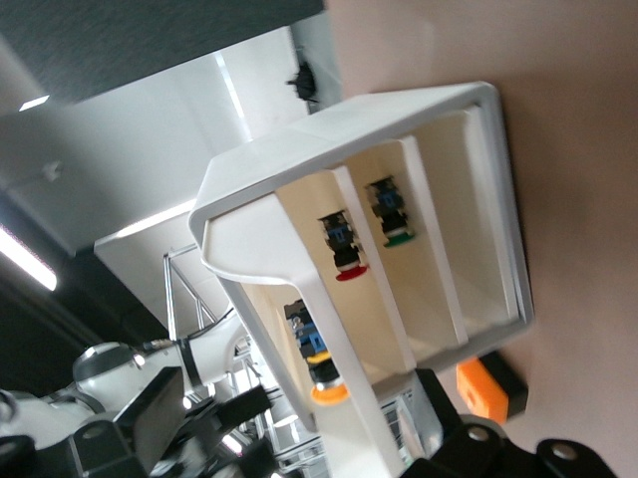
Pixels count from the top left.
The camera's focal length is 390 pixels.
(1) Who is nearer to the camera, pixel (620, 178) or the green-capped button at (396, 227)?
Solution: pixel (620, 178)
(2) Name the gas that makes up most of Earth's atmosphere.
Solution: nitrogen
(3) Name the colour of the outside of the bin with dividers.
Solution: white
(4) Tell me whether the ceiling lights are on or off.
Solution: on
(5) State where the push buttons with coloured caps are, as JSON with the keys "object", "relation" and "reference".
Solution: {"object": "push buttons", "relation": "in", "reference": "divided bin"}
